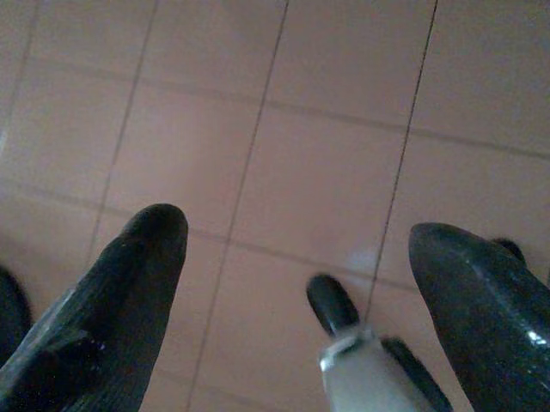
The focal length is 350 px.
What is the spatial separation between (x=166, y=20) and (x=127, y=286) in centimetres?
84.7

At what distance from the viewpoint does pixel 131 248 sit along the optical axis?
0.234 ft

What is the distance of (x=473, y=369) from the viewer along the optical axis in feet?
0.233

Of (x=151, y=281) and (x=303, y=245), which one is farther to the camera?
(x=303, y=245)

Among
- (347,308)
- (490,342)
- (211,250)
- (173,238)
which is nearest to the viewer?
(490,342)

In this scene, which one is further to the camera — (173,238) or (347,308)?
(347,308)

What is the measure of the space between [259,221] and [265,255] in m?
0.069

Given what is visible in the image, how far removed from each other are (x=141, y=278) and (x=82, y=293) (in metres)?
0.010

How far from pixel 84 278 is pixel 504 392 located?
0.080 meters

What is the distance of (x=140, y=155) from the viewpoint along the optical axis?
29.63 inches

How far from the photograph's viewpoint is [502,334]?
0.202 ft

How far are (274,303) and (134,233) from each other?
0.632m

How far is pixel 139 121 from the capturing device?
75.8 centimetres

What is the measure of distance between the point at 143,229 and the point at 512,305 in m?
0.075

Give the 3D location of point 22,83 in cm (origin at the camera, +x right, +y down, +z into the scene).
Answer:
(-60.0, -28.7, 81.5)

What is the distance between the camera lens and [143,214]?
86 mm

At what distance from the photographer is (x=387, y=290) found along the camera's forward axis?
2.109 ft

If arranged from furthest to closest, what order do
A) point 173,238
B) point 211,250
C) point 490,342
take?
point 211,250 > point 173,238 > point 490,342

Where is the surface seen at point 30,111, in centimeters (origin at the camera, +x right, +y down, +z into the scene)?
(-57.3, -21.9, 80.3)

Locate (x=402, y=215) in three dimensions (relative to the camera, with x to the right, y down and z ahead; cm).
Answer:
(23.5, 1.8, 64.8)

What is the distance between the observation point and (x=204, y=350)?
2.267 ft

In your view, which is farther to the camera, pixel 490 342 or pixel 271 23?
pixel 271 23

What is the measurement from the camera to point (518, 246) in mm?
613
